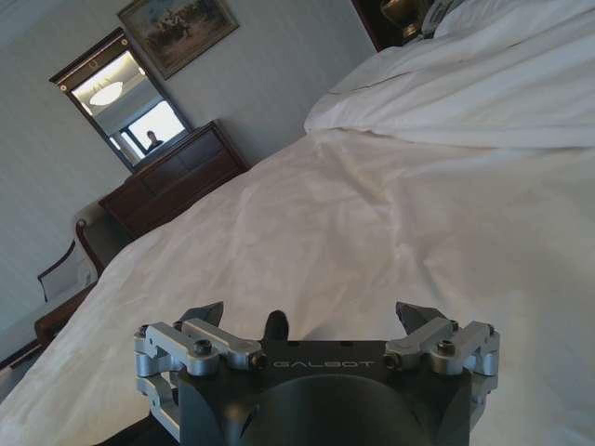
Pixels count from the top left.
- the surface at (402, 136) minus the surface at (572, 229) depth: 42.4 centimeters
- the surface at (367, 53) z distance from camera: 329.1 centimeters
- depth of the surface at (149, 51): 309.2 centimeters
- the surface at (462, 316) distance from viewpoint: 27.7 centimeters
- the surface at (571, 38) distance from the surface at (273, 217): 51.8 centimeters
- the surface at (273, 217) depth estimate: 73.5 centimeters
